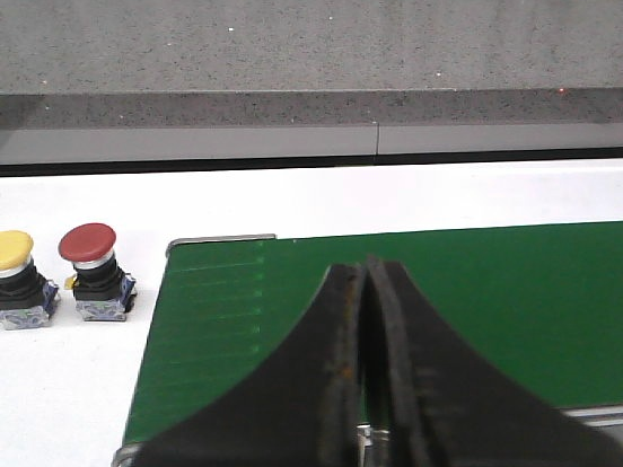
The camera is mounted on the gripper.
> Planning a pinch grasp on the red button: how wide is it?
1.5 inches.
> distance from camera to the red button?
15.4 inches.
